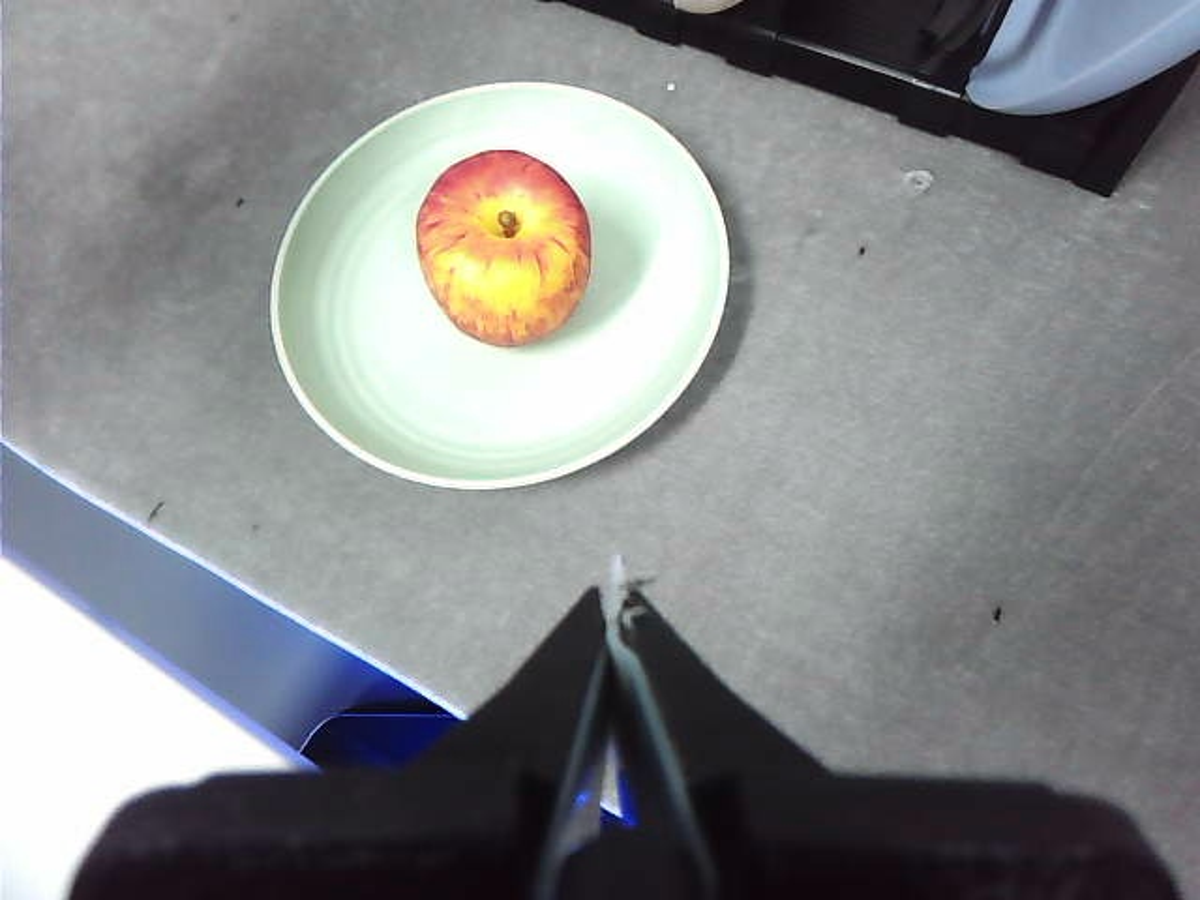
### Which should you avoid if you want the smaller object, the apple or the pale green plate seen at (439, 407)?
The pale green plate

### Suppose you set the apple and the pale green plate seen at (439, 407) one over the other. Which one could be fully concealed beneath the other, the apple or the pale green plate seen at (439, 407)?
The apple

